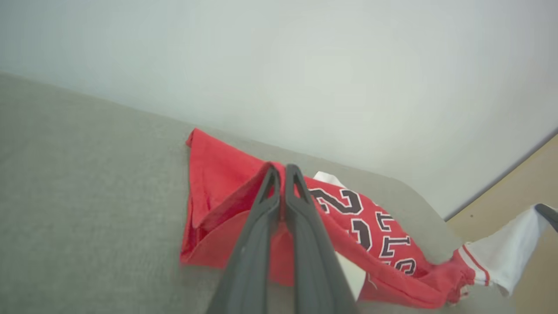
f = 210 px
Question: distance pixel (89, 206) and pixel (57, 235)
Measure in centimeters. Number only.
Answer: 3.2

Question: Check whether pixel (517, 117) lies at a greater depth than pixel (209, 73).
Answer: yes

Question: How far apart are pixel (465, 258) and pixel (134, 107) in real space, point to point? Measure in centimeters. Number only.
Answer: 64.8

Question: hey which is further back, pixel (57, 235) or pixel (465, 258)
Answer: pixel (465, 258)

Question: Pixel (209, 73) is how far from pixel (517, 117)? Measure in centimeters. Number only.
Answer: 112.8

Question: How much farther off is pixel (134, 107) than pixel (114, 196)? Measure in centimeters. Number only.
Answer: 26.5

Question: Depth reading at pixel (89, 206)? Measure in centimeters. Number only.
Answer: 17.7

